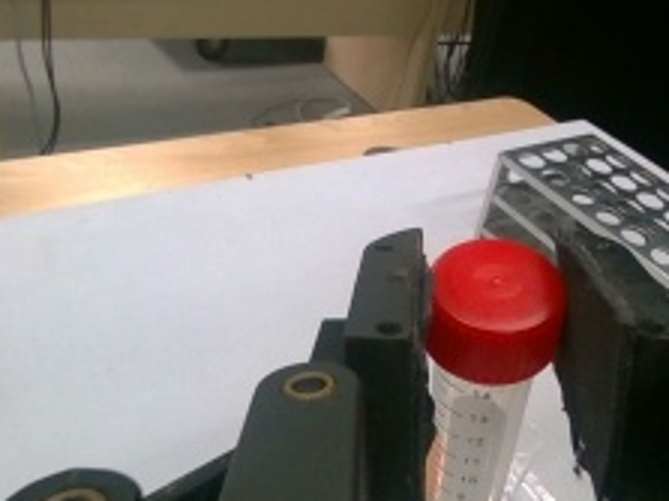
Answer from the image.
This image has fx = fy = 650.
How much more remote from the camera is point 463,121 than the red-capped tube seen at 481,397? In cm, please. Roughly is fine. Number only.
59

How much more remote from the camera is point 223,82 than point 448,307? In cm, please. Roughly is fine. Number only.
219

How much more remote from the camera is point 37,166 than point 133,232? In cm, please. Roughly is fine. Number only.
8

How much more remote from the camera is point 283,73 than point 4,4? In cm, please. Roughly is fine. Number only.
98

Distance, point 463,121 to the red-capped tube seen at 481,397? In cm, please. Roughly is fine. Number only.
62

how far apart point 283,73 and point 37,166
In cm, please. Roughly is fine. Number only.
199

What is the direct line distance between point 223,82 and point 133,232? In cm, please. Roughly is fine. Number only.
194

